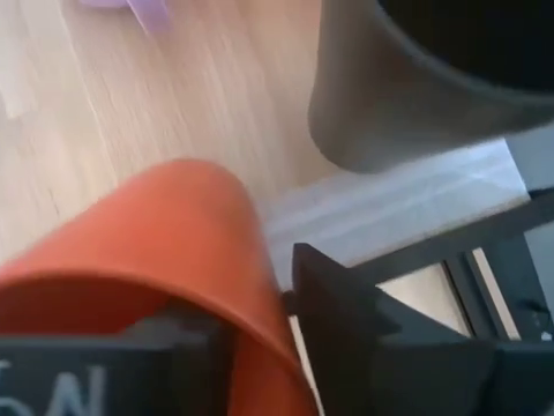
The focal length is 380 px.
How do I reposition the tool tip sideways and up or down so it's aimed at the black tumbler near (449, 73)?
Move the gripper 29 millimetres right and 55 millimetres up.
